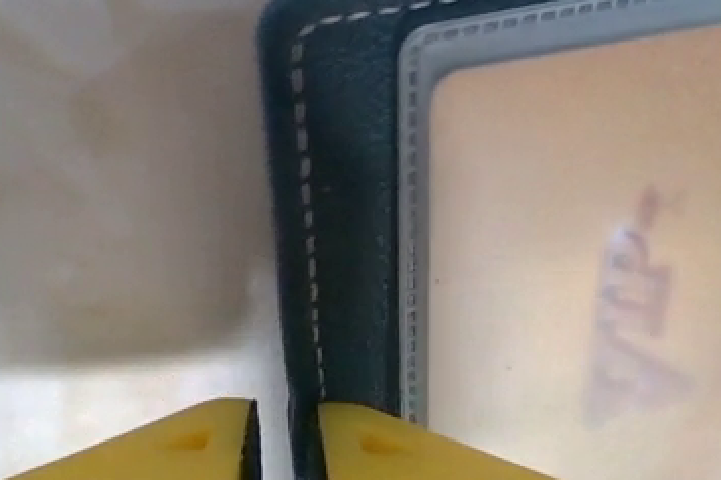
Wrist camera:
The wallet at column 638, row 152 to the right of the gripper? Yes or no?
Answer: yes
Toward the card holder at column 331, row 35 in the image: is the wallet at column 638, row 152 moved up or down?
Answer: up
Seen from the wrist camera, is moving the card holder at column 331, row 35 toward the wallet at column 638, row 152 a move to the right or to the left?
Answer: right
